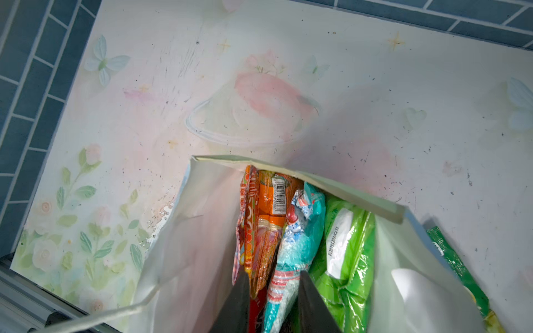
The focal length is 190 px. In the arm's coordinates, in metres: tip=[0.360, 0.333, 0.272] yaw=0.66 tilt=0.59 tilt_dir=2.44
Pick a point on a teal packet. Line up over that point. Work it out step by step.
Teal packet: at (299, 247)
Where the gripper would land: (288, 219)
Error right in the image ≈ 0.017 m
Error up in the image ≈ -0.001 m
Image right, in the arm's axes = (cos(yaw), sin(yaw)) = (cos(0.66), sin(0.66)) = (0.790, 0.613)
Image up, in the arm's axes = (-sin(yaw), cos(yaw)) = (-0.613, 0.790)
Move = error right × image right + error up × image up = 0.017 × (0.790, 0.613) + (-0.001) × (-0.613, 0.790) = (0.014, 0.010) m
Target = tip + move = (0.360, 0.333) + (0.014, 0.010) = (0.374, 0.343) m
Distance to move = √(0.014² + 0.010²) = 0.017 m
Lined up before moving (within 0.02 m)? 0.017 < 0.02, so yes
